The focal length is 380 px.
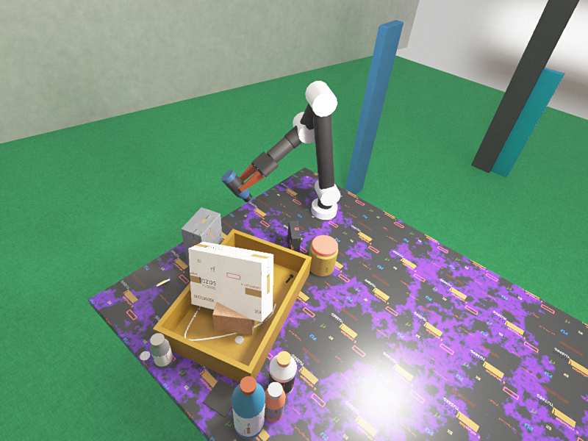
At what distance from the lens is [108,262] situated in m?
2.134

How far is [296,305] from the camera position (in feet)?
3.479

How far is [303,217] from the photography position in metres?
1.331

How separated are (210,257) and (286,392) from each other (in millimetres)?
360

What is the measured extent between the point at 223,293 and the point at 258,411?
30.5 cm

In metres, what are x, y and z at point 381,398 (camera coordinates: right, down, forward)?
(0.205, 0.417, 0.888)

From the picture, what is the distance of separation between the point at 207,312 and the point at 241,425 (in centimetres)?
33.6

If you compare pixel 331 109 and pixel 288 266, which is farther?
pixel 288 266

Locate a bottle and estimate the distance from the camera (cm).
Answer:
[248,408], 71.0 cm

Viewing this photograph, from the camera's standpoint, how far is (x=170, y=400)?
1611 mm

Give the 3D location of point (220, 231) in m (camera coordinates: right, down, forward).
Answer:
(-0.217, 0.031, 1.110)

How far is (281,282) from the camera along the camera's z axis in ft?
3.646

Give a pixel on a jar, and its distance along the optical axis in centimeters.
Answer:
(323, 255), 107.8 centimeters

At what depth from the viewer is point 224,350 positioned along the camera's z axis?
0.944 meters

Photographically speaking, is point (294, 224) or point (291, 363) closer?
point (291, 363)

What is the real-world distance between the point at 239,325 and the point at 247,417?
0.259 m

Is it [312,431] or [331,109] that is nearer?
[312,431]

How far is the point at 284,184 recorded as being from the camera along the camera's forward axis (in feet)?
4.798

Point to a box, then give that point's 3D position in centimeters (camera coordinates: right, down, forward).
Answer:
(231, 279), at (-15.1, 14.4, 91.9)

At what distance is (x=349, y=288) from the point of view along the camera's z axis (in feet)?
3.665
